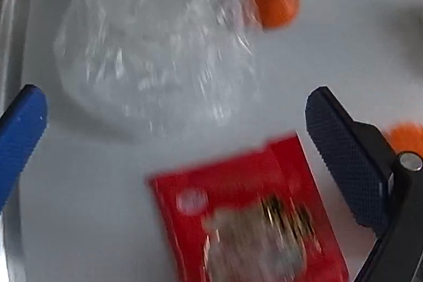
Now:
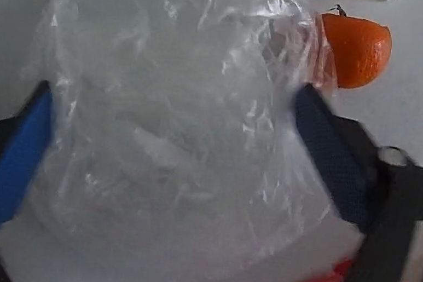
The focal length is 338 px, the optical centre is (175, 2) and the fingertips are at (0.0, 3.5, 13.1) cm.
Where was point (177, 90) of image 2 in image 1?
[161, 24]
